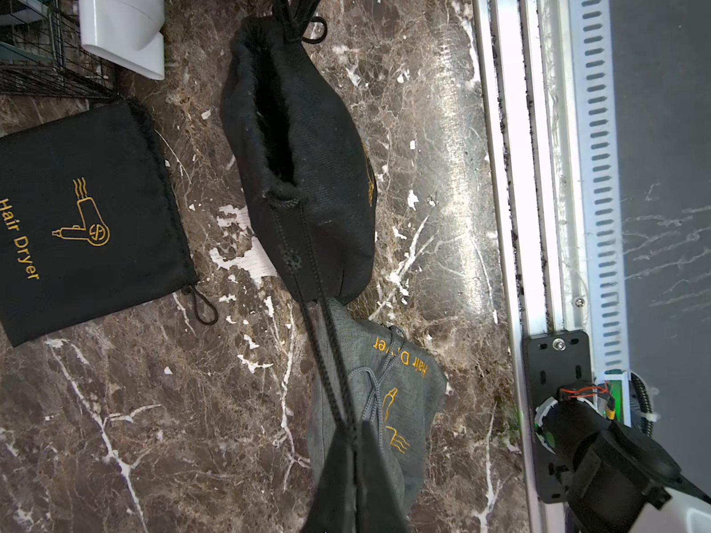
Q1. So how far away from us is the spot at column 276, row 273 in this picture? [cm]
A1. 34.7 centimeters.

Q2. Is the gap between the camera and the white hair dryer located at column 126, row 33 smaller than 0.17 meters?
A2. No.

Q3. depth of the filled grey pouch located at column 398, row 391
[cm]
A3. 30.9 centimeters.

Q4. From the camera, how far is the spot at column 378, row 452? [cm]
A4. 7.5 centimeters.

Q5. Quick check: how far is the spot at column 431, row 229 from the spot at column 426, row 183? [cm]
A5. 4.8 centimeters.

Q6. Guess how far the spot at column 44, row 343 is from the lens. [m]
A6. 0.364 meters.

